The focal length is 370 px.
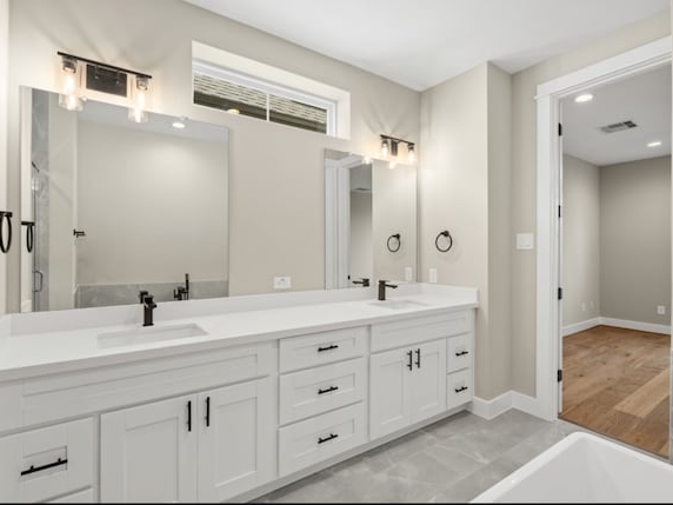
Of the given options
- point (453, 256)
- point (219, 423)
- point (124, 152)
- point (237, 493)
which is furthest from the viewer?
point (453, 256)

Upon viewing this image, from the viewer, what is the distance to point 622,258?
581 centimetres

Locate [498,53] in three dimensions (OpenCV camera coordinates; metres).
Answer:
(1.11, -1.36, 2.59)

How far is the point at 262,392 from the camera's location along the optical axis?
5.41ft

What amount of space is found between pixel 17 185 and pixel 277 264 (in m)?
1.34

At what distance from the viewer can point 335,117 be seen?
285cm

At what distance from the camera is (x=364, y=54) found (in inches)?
103

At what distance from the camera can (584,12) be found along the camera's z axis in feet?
7.16

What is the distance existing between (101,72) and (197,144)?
21.3 inches

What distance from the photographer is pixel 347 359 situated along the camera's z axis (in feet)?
6.48

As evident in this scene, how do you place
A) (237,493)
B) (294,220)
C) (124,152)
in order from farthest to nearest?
(294,220)
(124,152)
(237,493)

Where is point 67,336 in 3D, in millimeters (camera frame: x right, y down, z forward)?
(-1167, 362, 1573)

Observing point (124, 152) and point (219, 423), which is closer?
point (219, 423)

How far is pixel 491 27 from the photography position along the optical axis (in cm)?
231

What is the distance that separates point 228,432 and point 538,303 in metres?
2.22

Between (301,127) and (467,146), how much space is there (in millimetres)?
1239

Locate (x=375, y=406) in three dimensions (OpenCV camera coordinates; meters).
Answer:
(0.22, 0.86, 2.09)

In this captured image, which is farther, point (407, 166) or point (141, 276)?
point (407, 166)

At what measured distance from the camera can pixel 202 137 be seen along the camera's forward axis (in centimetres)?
208

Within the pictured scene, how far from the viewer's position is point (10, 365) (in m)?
1.12

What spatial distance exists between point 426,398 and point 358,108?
209cm

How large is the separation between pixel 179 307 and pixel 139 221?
0.50 metres
